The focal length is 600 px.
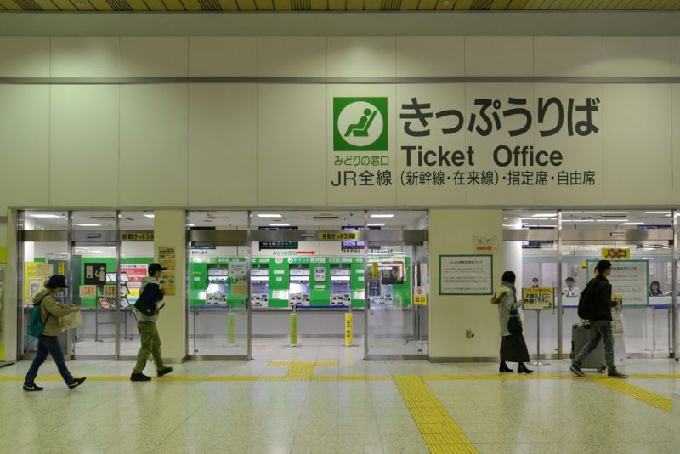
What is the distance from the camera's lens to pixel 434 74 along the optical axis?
9758mm

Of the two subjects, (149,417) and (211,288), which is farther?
(211,288)

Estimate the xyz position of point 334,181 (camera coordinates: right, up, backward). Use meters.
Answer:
(-0.09, 0.73, -9.69)

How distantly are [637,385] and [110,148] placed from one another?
8.43 metres

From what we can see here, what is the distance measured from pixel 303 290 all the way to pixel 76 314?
6.52 m

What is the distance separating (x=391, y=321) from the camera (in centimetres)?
1005

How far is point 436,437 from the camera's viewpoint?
5.36 metres

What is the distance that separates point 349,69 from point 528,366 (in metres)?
5.45

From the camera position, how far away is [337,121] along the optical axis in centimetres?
972

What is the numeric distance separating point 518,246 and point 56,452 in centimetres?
742

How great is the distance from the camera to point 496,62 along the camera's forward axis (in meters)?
9.77

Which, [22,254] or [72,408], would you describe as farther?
[22,254]

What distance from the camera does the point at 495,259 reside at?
9727 mm

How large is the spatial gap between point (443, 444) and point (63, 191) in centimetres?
741

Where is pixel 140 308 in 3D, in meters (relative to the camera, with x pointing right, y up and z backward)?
(-2.68, -1.09, -8.09)

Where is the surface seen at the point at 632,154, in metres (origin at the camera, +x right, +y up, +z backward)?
(4.75, 1.18, -9.76)

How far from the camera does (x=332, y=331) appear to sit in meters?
13.4

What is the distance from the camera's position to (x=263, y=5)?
951 centimetres

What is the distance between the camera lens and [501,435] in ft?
17.8

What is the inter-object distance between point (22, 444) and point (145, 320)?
121 inches
